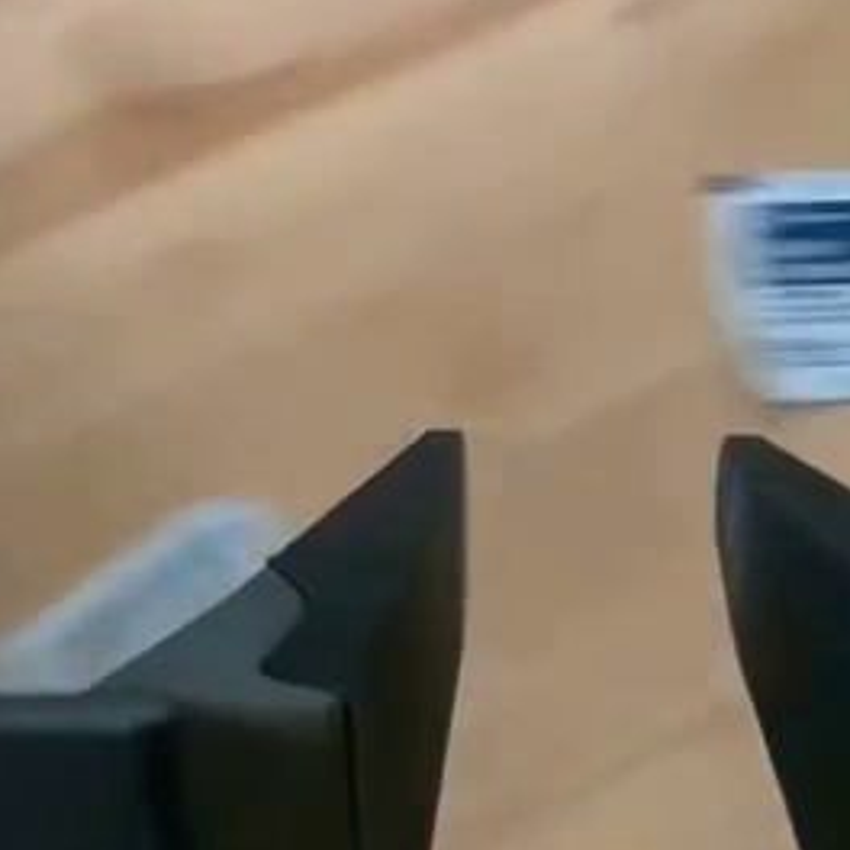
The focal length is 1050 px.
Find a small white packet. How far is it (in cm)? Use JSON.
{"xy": [835, 239], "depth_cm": 22.7}
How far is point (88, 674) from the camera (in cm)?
21.0
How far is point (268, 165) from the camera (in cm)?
22.9
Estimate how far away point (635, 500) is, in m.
0.22
